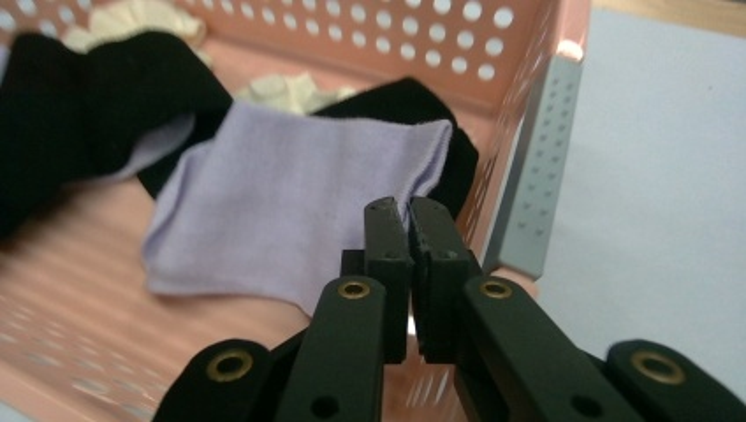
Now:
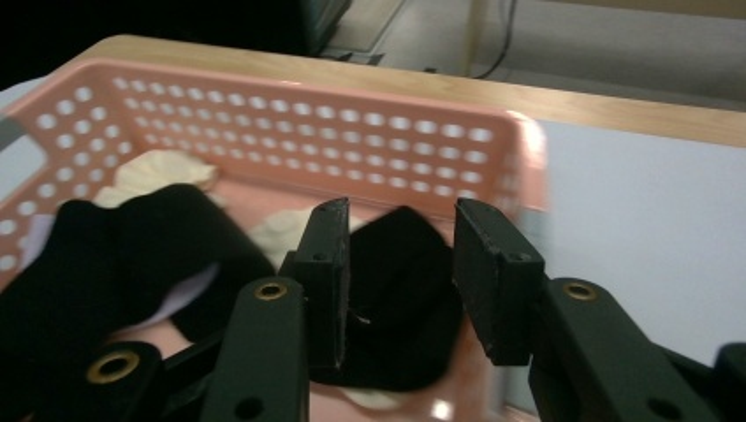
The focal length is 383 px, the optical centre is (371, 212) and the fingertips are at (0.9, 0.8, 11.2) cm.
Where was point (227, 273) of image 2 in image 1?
[202, 132]
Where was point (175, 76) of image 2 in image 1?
out of view
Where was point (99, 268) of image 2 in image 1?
[63, 111]
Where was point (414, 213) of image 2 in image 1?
[420, 86]
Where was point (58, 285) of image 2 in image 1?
[17, 124]
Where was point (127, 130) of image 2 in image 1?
out of view
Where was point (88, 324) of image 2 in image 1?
[48, 168]
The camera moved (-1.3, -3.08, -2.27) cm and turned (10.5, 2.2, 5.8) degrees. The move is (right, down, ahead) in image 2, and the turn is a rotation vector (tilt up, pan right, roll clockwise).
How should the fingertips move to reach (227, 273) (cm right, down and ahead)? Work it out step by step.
Same point in image 1: (202, 132)
Lens distortion: small
Corrected for the turn = (202, 132) rotated by (-10.5, -2.2, -5.8) degrees = (183, 221)
Shift in y = 221 - 273 = -52 px
Pixels from centre = 221 - 212 = 9 px
Depth = (focal length * move down - pixels from centre * move ahead) / shift = (383 * (-3.08) - 9 * (-2.27)) / (-52) = (-1179.64 - (-20.43)) / (-52) = -1159.21 / (-52) = 22.3 cm
Right of the camera = (x - centre x) * depth / focal length = (227 - 371) * 22.3 / 383 = -8.4 cm
Down from the camera = (y - centre y) * depth / focal length = (273 - 212) * 22.3 / 383 = 3.6 cm
Offset = (right, down, depth) - fingertips = (-8.4, 3.6, 22.3) - (0.9, 0.8, 11.2) = (-9.3, 2.8, 11.1) cm
Between the fingers? no
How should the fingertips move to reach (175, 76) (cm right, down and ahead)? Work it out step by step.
Same point in image 1: out of view, so can't triangulate
Depth: about 23.6 cm
Right of the camera = (x - centre x) * depth / focal length = (175 - 371) * 23.6 / 383 = -12.1 cm
Down from the camera = (y - centre y) * depth / focal length = (76 - 212) * 23.6 / 383 = -8.4 cm
Offset = (right, down, depth) - fingertips = (-12.1, -8.4, 23.6) - (0.9, 0.8, 11.2) = (-13.0, -9.2, 12.4) cm
Between the fingers? no
